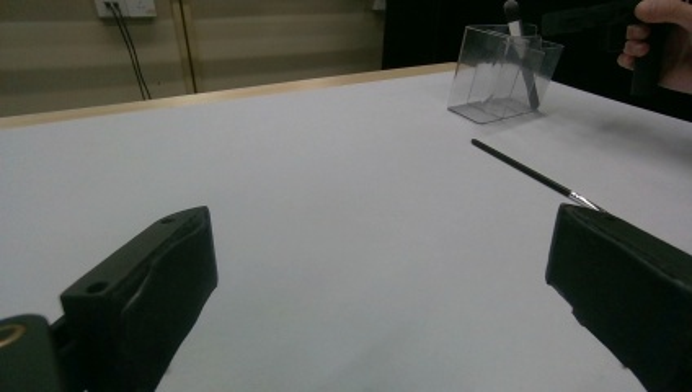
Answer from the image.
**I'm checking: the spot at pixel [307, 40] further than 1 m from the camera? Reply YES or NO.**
YES

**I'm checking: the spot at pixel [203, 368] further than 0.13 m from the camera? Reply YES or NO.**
YES

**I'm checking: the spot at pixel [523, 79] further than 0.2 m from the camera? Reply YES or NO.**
YES

